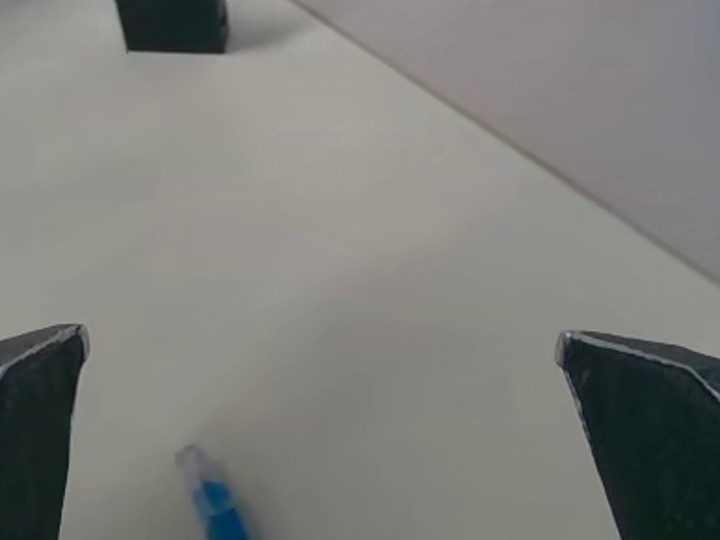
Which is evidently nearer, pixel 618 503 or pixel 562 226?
pixel 618 503

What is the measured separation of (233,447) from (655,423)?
125 millimetres

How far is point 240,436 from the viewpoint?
0.625ft

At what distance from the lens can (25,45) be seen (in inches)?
11.55

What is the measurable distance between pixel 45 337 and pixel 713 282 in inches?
8.76

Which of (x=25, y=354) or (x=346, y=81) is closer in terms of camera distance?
(x=25, y=354)

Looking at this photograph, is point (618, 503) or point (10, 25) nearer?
point (618, 503)

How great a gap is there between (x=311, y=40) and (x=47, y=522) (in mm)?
268

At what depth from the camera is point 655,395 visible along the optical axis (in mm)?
85

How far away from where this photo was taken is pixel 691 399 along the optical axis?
80 mm

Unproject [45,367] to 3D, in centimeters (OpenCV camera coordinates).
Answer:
(-3.6, 1.1, 8.2)

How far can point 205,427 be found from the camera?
19.0 cm

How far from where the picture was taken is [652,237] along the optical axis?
260 millimetres

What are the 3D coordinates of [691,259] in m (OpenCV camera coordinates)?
(0.108, -0.003, 0.256)

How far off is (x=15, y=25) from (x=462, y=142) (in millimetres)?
196

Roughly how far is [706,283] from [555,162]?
0.215ft

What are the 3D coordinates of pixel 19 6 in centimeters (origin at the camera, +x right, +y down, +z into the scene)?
(-15.1, -11.7, 31.0)

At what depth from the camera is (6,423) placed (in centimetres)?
6.9

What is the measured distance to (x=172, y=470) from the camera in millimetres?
181

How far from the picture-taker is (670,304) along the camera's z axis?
0.242 meters
